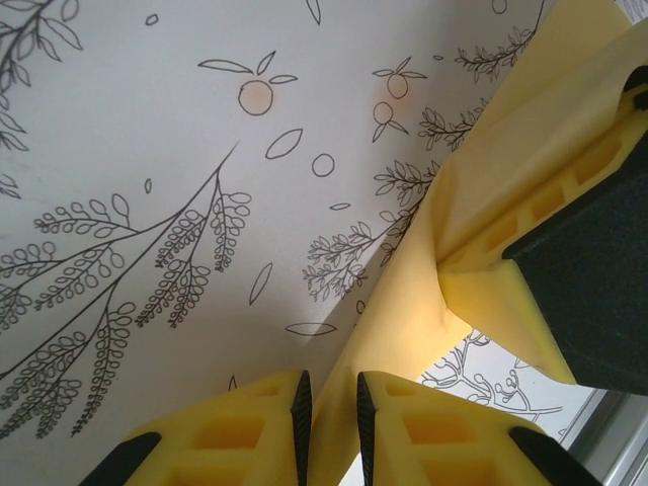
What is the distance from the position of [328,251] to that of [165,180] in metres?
0.042

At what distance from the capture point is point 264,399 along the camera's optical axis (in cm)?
7.5

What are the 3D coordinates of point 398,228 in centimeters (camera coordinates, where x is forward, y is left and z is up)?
(11.1, -2.0, 0.4)

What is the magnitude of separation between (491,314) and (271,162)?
0.064m

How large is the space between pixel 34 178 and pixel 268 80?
0.173ft

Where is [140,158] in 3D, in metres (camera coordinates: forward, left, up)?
(0.082, 0.039, 0.018)

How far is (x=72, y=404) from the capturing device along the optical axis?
0.080m

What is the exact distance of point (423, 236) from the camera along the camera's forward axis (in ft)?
0.352

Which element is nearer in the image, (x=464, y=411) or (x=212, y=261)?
(x=464, y=411)

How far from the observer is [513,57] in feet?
0.410

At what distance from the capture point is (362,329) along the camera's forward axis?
0.340 feet

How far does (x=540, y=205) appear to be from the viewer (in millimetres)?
84

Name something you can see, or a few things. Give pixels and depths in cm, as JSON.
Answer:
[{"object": "paper", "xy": [476, 192], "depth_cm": 10.3}]

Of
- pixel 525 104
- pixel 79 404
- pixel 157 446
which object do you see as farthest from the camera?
pixel 525 104

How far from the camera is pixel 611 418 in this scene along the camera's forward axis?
18.5 cm

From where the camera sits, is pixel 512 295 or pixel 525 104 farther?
pixel 525 104

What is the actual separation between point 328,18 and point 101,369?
96mm

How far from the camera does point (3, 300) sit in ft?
0.244
